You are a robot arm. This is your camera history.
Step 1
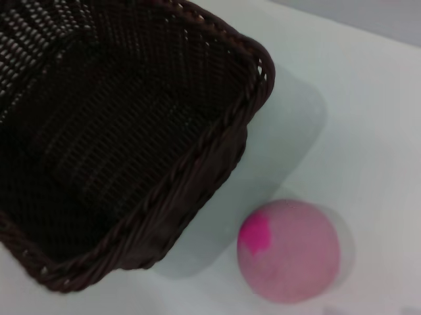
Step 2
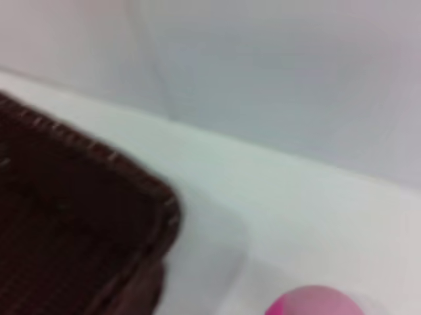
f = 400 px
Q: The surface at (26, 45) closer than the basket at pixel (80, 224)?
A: No.
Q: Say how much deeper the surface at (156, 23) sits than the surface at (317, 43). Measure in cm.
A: About 6.9 cm.
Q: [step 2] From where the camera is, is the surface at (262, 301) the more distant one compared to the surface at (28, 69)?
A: No.
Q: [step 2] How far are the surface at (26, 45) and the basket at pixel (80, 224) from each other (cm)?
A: Looks like 27.2 cm.
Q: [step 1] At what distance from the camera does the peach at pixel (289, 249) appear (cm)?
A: Maybe 36.7 cm.
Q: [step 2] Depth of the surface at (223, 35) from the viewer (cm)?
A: That's 35.1 cm.
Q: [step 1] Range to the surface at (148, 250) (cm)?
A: About 35.4 cm.
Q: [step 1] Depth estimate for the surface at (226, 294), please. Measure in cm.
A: Around 37.8 cm.
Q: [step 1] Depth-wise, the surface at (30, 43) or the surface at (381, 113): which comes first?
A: The surface at (381, 113) is nearer the lens.
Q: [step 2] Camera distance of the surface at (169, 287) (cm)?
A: I'd say 39.0 cm.
